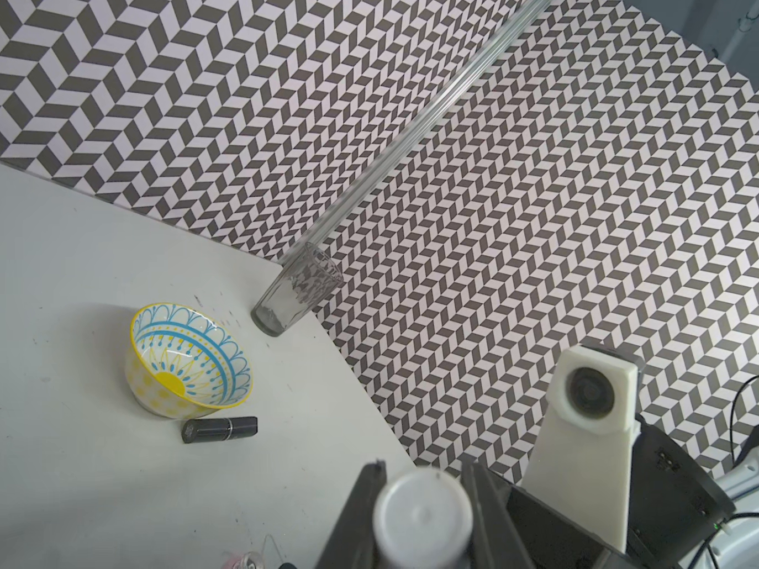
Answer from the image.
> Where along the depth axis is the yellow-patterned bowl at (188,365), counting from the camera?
Depth: 39.3cm.
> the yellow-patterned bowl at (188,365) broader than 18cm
no
